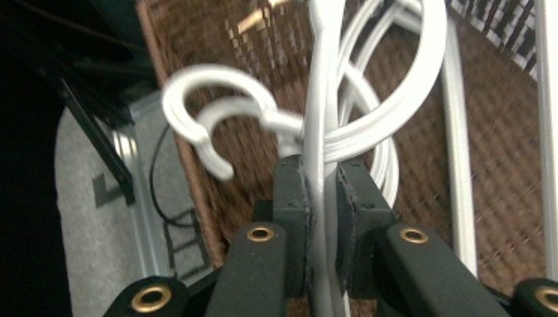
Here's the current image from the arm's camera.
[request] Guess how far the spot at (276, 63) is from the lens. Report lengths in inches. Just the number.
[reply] 12.6
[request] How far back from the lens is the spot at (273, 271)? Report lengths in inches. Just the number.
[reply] 2.4
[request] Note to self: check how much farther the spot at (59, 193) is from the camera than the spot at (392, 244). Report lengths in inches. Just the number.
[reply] 38.9
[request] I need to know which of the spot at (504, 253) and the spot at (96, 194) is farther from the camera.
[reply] spot at (96, 194)
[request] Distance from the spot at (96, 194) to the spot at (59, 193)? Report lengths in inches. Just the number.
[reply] 4.2
